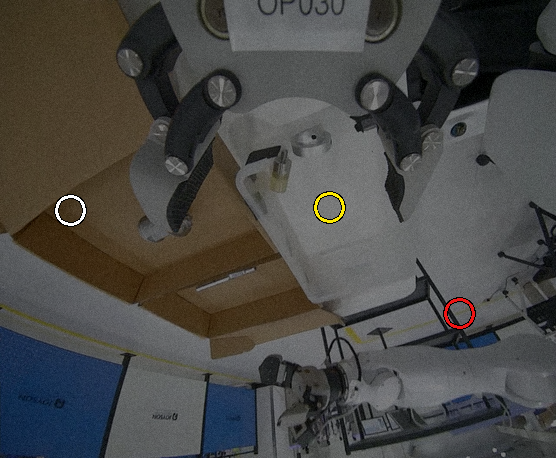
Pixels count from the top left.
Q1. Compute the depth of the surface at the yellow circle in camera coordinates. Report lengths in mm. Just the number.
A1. 367

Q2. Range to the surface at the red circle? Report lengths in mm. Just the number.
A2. 2786

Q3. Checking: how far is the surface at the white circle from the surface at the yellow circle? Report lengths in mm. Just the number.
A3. 417

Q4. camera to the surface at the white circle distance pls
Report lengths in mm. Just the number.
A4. 305

